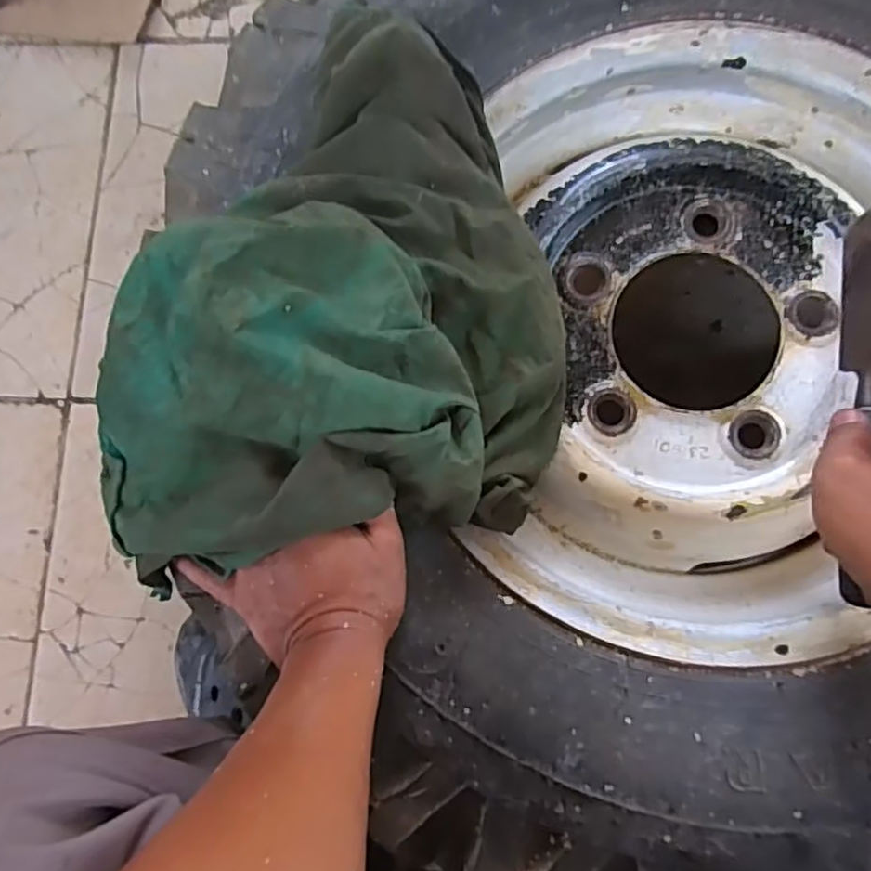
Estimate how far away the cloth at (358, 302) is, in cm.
39.7
